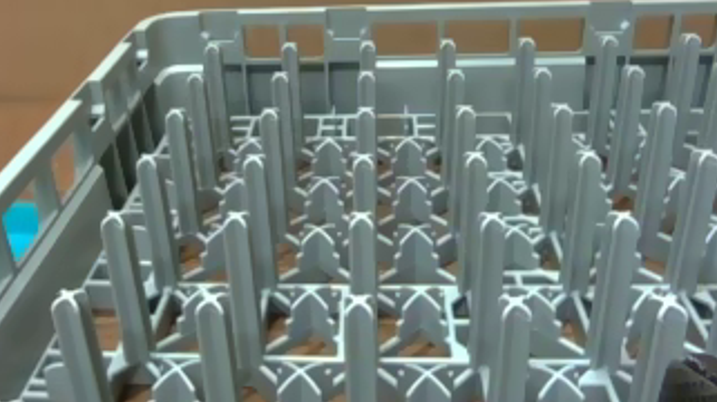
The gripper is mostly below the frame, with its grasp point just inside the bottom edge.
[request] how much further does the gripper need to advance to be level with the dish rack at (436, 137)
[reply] 39.9 cm
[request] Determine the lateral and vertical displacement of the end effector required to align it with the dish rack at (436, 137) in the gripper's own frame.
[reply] Right 8.3 cm / down 15.4 cm
